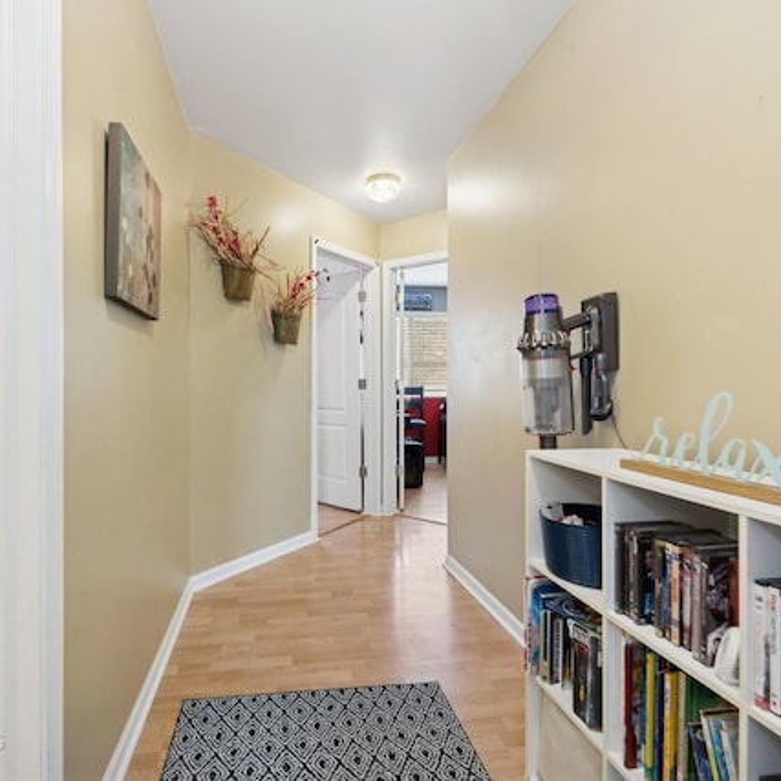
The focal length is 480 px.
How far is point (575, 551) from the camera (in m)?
1.230
